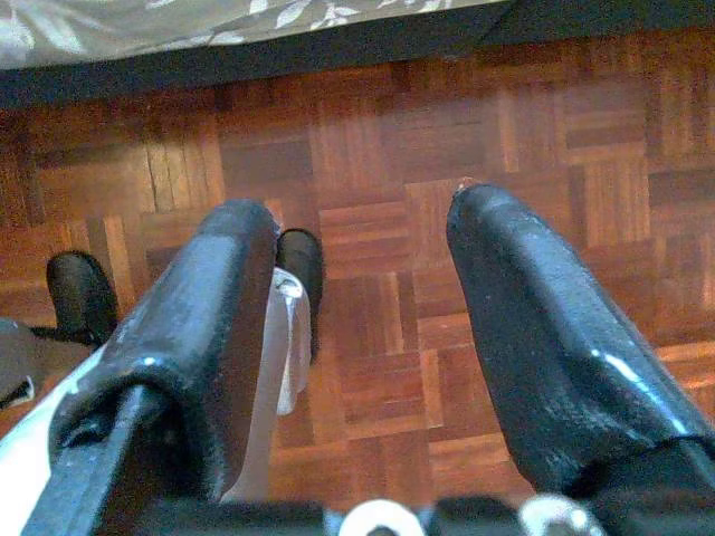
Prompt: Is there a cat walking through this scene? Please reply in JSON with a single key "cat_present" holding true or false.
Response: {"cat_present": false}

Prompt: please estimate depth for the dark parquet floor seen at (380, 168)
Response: The estimated depth of the dark parquet floor seen at (380, 168) from the camera is 66.7 cm.

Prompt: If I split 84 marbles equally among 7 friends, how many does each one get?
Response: 12 marbles each

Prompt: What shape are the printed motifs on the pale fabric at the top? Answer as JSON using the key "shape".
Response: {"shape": "leaf-shaped"}

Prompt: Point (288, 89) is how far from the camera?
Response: In this image, the depth of point (288, 89) is roughly 63.4 cm.

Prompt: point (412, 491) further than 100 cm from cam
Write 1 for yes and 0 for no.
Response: 0

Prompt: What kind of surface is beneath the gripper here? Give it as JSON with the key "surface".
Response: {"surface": "wooden parquet floor"}

